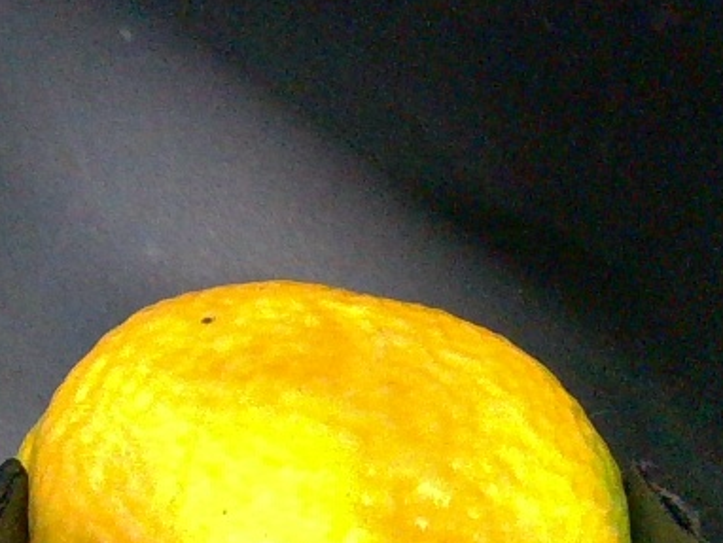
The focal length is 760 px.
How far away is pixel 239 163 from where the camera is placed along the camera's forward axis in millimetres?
149

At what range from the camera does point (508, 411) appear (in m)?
0.087

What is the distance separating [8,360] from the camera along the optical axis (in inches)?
5.39

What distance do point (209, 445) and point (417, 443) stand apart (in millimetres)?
22

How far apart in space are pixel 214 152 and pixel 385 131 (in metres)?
0.035

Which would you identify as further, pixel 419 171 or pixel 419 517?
pixel 419 171

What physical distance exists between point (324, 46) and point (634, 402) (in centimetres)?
9.4

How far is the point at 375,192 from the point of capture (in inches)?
6.06

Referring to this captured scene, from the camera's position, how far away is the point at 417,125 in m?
0.157

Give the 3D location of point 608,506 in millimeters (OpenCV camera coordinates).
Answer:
(29, 28, 91)

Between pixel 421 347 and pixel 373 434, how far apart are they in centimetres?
1.4

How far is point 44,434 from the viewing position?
89mm

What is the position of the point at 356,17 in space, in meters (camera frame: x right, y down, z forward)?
(-0.001, -0.051, 0.157)

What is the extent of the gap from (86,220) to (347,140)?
0.177 ft

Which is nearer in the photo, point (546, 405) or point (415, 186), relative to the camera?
point (546, 405)

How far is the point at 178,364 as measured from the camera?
8.4 cm

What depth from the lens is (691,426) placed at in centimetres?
15.7

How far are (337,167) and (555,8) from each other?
2.21 inches

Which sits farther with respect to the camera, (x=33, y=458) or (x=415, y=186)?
(x=415, y=186)

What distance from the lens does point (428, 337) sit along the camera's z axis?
91 millimetres

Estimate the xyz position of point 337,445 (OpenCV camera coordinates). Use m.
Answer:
(-0.003, 0.018, 0.079)
